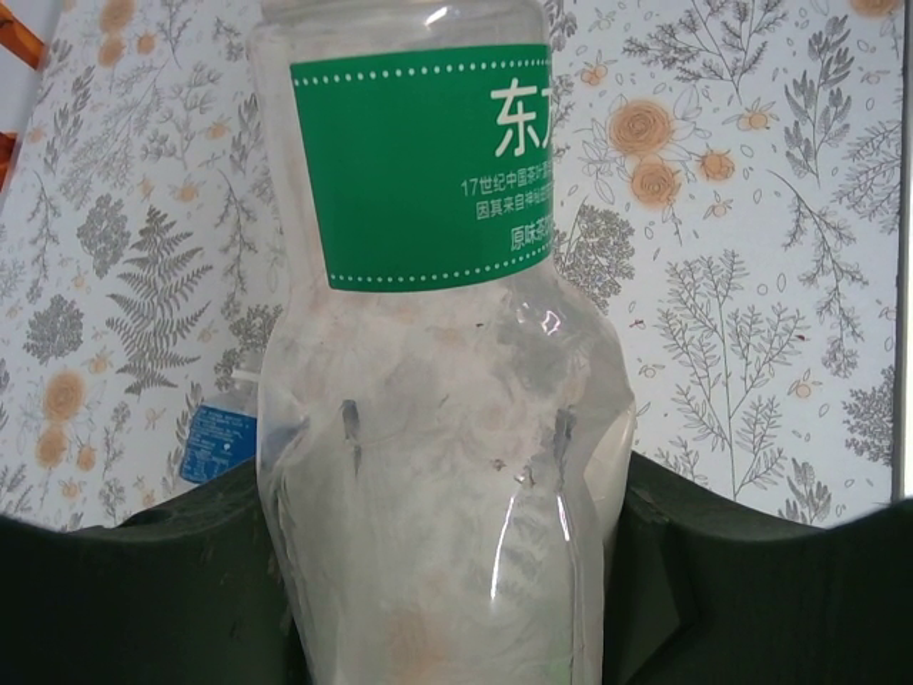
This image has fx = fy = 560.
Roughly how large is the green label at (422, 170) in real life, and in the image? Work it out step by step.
Physical size: about 3.1 cm
Edges: (311, 180), (550, 160)
Size in the image = sqrt((550 - 311)^2 + (180 - 160)^2) = 240 px
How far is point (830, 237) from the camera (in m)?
0.326
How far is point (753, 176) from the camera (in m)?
0.344
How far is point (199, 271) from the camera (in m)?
0.440
